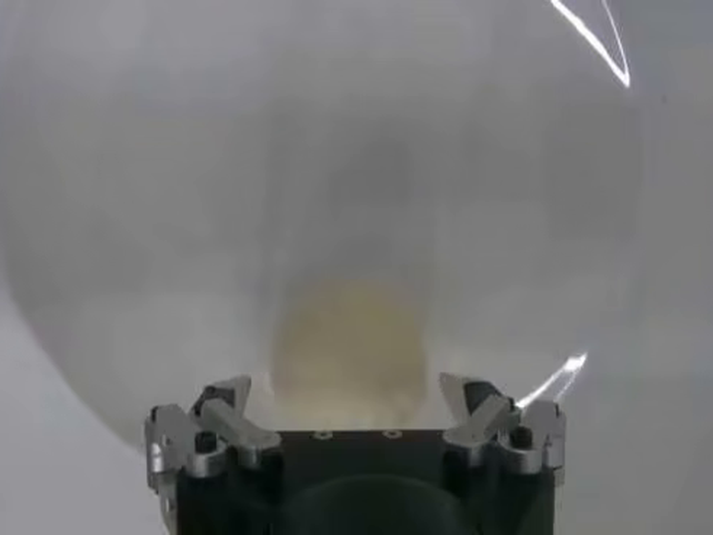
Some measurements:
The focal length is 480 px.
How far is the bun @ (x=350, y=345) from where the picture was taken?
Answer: Looks like 24.9cm.
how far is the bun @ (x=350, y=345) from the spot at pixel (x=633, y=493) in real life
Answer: That's roughly 21.4cm.
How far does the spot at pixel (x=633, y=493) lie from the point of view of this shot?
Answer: 30.9cm, roughly.
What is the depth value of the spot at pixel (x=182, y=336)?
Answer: Looks like 22.8cm.
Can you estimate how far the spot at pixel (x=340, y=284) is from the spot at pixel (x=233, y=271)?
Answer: That's roughly 5.4cm.
